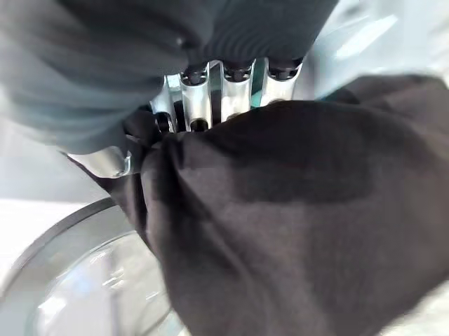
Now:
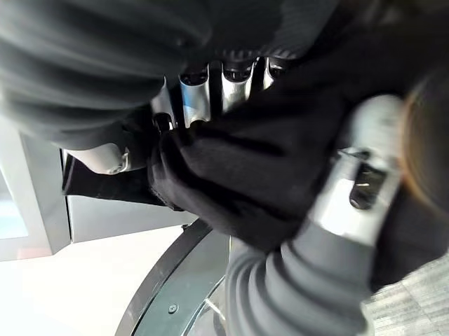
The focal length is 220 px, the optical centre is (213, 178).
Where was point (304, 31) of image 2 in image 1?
on the gripper
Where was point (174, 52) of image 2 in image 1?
on the gripper
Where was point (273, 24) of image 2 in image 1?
on the gripper
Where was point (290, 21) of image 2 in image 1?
on the gripper
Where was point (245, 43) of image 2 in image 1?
on the gripper
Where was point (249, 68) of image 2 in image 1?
on the gripper
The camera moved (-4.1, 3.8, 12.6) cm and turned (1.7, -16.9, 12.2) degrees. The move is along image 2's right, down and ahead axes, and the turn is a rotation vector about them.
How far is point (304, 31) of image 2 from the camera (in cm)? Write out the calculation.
Same point in image 1: it moves with the camera, so can't triangulate
Depth by eye ≈ 7.2 cm
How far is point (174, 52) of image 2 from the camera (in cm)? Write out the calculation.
Same point in image 1: it moves with the camera, so can't triangulate
Depth by eye ≈ 6.1 cm
